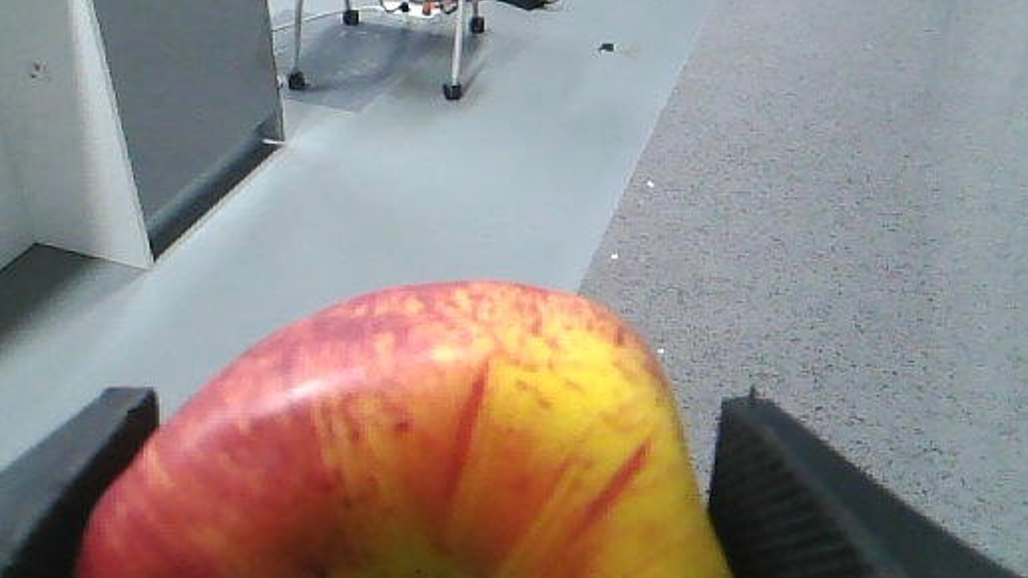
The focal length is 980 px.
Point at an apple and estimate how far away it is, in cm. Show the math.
Location: (409, 431)
Endpoints: (98, 504), (704, 504)
Size in the image = 704 - 98 = 606 px
Physical size ≈ 5.9 cm
Distance from the camera = focal length · physical size / size in the image = 980 · 5.9 / 606 = 9.5 cm
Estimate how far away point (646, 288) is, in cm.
74.9
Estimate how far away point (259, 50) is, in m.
2.51
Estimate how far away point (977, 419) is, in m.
0.62
